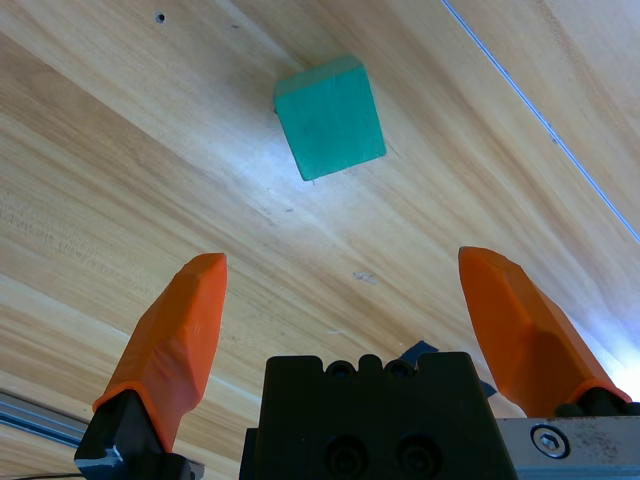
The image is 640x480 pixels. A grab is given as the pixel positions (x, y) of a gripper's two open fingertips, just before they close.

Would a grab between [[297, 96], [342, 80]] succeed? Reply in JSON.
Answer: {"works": false, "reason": "too_narrow"}

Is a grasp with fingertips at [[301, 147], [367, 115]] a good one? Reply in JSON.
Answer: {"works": false, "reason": "too_narrow"}

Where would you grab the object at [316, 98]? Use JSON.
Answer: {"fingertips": [[267, 131], [389, 89]]}

